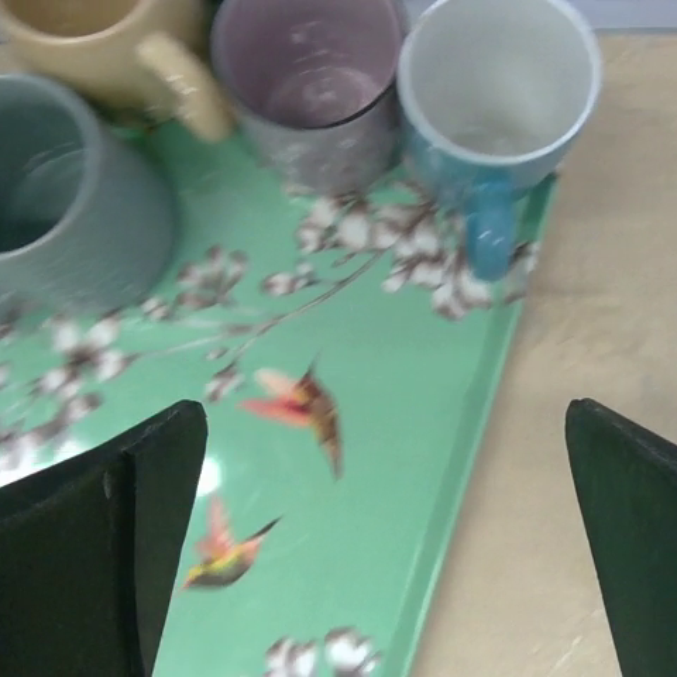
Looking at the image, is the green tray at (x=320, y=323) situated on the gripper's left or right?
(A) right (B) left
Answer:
B
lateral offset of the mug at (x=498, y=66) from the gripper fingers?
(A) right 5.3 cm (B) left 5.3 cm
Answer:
A
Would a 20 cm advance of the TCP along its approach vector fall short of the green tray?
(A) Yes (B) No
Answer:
B
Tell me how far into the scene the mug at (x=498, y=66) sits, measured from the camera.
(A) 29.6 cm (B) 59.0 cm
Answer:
A
